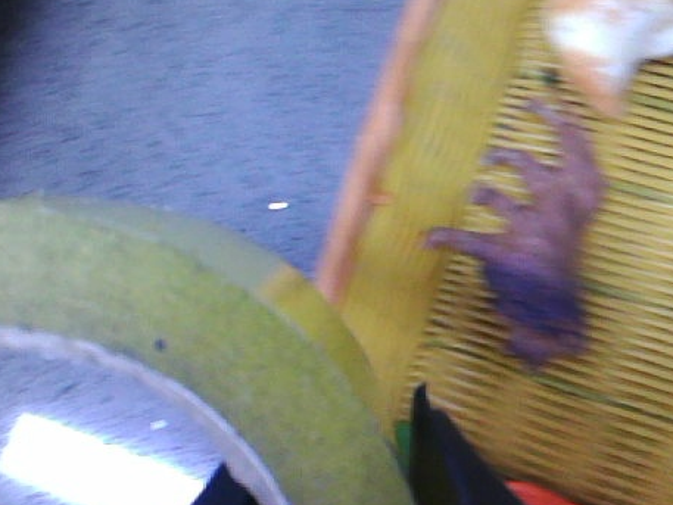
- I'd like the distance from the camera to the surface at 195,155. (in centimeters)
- Somewhere near 35.8 centimeters.
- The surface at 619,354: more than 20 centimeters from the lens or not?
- Yes
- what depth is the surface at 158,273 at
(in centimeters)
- Somewhere near 8.7 centimeters.
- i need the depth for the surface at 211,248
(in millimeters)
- 96 millimeters.
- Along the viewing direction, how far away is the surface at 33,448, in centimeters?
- 13.9 centimeters, roughly.
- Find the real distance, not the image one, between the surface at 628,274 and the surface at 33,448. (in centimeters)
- My estimate is 26.5 centimeters.
